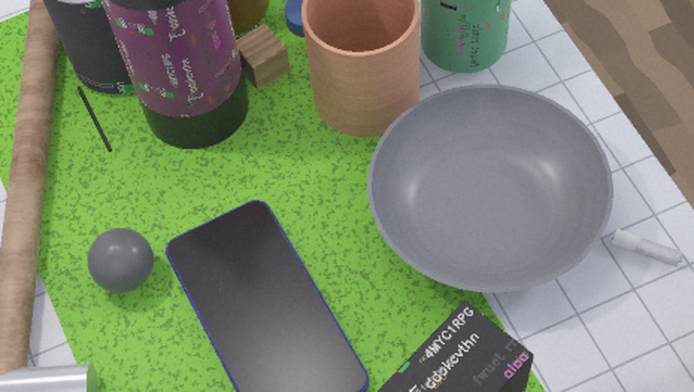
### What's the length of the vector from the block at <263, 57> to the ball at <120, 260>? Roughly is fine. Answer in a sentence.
The ball at <120, 260> lies at a distance from the block at <263, 57> of about 7 inches.

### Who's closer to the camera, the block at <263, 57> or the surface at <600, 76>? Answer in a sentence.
Of the block at <263, 57> and the surface at <600, 76>, the shallower in depth is the block at <263, 57>.

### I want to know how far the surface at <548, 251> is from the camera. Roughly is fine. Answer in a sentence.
In camera coordinates, the surface at <548, 251> has a depth of 28 inches.

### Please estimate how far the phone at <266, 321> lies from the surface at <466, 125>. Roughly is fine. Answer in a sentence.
distance from the phone at <266, 321> to the surface at <466, 125> is roughly 8 inches

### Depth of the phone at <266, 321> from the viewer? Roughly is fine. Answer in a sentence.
The camera is separated from the phone at <266, 321> by 28 inches.

